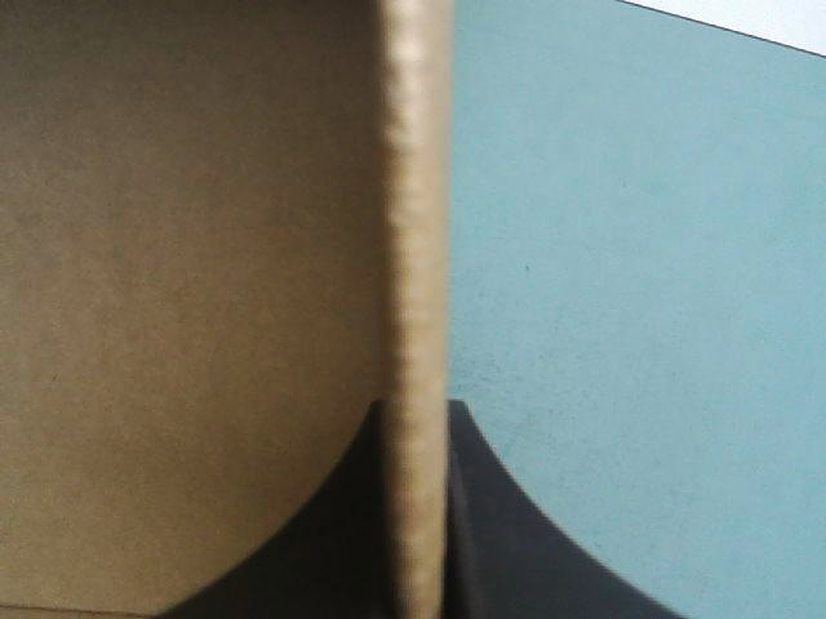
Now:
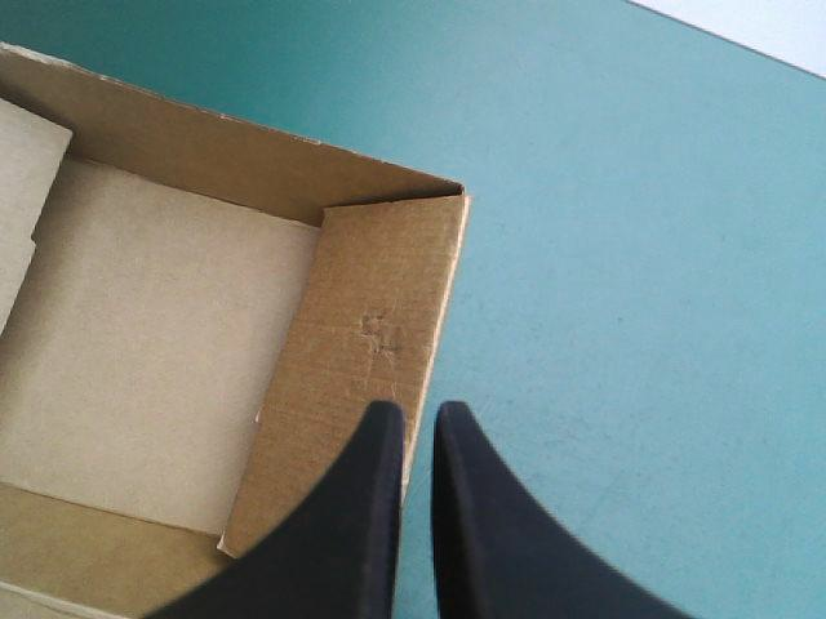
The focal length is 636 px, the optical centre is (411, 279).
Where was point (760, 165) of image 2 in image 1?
[660, 114]
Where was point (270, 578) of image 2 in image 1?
on the gripper
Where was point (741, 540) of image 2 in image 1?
[654, 468]
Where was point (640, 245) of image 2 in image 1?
[545, 198]
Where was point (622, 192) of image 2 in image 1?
[526, 150]
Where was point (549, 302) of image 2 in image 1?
[459, 257]
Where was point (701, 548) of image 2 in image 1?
[614, 478]
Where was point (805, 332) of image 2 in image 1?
[711, 267]
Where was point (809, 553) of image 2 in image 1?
[725, 478]
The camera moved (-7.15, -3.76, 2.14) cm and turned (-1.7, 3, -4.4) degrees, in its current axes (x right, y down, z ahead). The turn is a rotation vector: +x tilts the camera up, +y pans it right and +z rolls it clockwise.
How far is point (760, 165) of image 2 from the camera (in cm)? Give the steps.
Match in image 1: (660, 114)
Lens distortion: small
Without the rotation = (660, 114) rotated by (1.7, -3, 4.4) degrees = (636, 115)
Disparity in x = 636 - 760 = -124 px
Pixels from centre = 636 - 411 = 225 px
Depth = (focal length * move right - pixels from centre * move ahead) / disparity = (636 * (-7.15) - 225 * 2.14) / (-124) = (-4547.4 - 481.5) / (-124) = -5028.9 / (-124) = 40.6 cm
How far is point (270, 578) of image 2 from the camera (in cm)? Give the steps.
Match in image 1: it moves with the camera, so can't triangulate
Depth: about 6.5 cm
